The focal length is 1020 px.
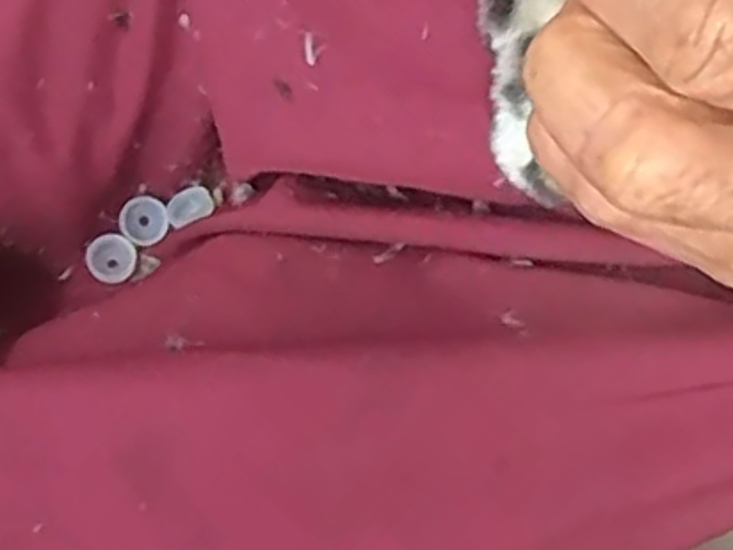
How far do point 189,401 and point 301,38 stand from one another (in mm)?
107

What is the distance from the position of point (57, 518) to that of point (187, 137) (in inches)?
5.40

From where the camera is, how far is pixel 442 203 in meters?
0.278

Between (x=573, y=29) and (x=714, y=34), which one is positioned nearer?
(x=714, y=34)

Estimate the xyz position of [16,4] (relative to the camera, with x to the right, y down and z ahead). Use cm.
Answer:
(-11.2, -8.7, 31.5)

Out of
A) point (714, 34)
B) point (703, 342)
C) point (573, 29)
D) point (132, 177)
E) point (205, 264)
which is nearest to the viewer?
point (714, 34)

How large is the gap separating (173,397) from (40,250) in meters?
0.112

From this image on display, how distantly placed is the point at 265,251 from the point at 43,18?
4.21 inches

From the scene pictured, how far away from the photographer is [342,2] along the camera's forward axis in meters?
0.271

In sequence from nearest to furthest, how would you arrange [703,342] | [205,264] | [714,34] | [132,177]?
[714,34]
[703,342]
[205,264]
[132,177]

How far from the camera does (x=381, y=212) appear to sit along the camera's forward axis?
0.284m

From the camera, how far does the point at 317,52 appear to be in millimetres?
284

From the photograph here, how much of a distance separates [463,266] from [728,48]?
0.461 feet

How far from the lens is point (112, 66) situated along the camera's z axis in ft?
1.065

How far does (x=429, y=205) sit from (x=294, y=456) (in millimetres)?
77

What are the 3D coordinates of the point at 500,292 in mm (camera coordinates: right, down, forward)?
(34, 4, 270)

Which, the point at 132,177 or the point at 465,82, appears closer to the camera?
the point at 465,82

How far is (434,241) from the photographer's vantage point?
0.915 feet

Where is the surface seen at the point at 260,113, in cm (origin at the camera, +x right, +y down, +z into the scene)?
(-3.1, -4.8, 30.1)

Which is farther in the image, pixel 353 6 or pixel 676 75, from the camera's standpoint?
pixel 353 6

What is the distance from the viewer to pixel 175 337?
0.279 meters

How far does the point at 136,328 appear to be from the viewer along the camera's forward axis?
28.8 cm

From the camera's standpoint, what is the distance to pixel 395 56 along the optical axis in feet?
0.878
